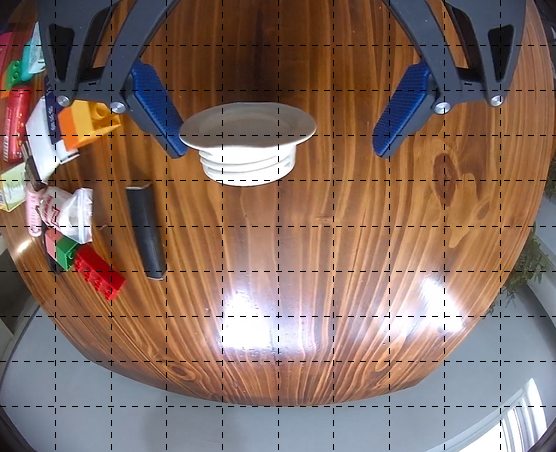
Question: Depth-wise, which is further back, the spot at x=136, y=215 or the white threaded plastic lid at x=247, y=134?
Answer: spot at x=136, y=215

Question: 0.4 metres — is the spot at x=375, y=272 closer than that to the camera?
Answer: Yes.

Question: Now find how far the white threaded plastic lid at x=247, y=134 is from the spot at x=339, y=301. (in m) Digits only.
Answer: 0.176

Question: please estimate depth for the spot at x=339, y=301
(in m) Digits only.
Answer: 0.205

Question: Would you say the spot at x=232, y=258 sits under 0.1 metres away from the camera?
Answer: No.

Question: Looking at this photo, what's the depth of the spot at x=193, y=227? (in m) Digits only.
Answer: 0.166

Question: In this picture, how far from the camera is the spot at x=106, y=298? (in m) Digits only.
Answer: 0.189

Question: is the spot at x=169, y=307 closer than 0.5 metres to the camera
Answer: Yes.

